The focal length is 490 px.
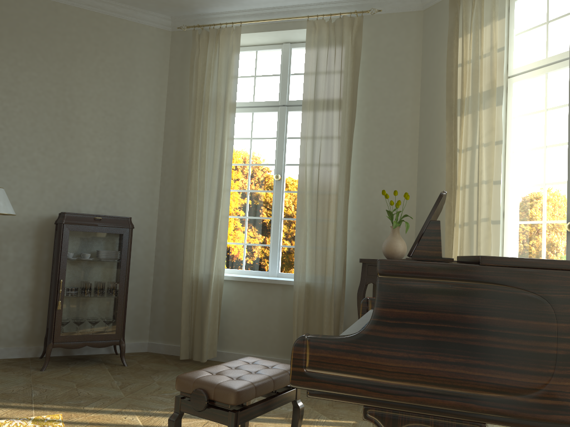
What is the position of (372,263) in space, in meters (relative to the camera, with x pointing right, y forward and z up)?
(0.75, 4.21, -0.43)

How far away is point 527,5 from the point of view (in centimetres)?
404

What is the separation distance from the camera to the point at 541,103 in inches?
152

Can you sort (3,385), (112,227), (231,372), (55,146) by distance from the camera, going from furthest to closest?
(55,146) → (112,227) → (3,385) → (231,372)

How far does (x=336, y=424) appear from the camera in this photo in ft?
11.0

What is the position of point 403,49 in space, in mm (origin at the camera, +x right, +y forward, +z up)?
(1126, 4698, 1565)

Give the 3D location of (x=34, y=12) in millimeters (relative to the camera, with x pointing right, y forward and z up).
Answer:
(-2449, 4821, 1965)

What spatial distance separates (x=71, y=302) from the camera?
4383 mm

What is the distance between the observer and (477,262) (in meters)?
1.43

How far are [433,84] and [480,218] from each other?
4.71ft

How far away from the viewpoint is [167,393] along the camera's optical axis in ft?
12.5

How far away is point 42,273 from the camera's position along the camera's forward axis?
4.78 meters

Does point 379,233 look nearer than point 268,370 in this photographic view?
No

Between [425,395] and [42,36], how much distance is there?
196 inches

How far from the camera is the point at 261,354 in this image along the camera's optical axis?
4852 millimetres

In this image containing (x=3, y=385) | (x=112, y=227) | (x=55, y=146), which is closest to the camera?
(x=3, y=385)

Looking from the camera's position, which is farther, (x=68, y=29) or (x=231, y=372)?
(x=68, y=29)

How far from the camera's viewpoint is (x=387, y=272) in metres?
1.44

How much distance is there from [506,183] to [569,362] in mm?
3035

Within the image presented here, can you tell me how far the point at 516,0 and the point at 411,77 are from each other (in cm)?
104

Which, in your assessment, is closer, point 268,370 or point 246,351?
point 268,370

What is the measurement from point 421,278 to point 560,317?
1.20 ft

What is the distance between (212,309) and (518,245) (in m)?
2.80
